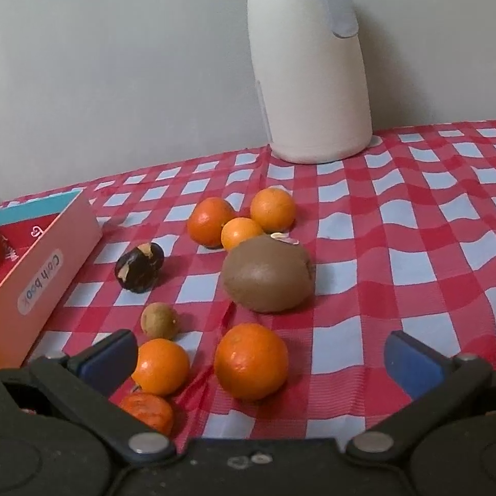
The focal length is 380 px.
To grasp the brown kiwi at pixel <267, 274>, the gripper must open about 58 millimeters.
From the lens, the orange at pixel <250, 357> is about 178 millimeters away.
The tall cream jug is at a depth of 363 millimeters.
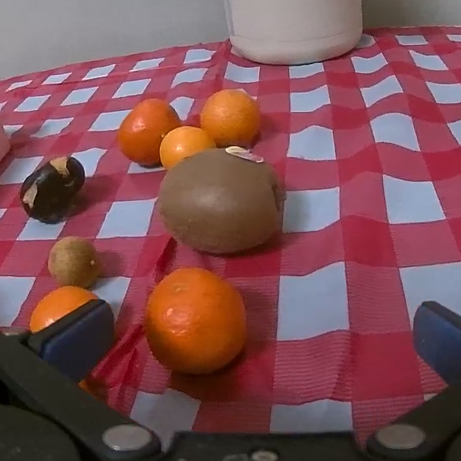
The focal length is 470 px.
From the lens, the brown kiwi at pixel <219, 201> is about 200 millimeters away.
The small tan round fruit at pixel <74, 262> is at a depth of 196 millimeters.
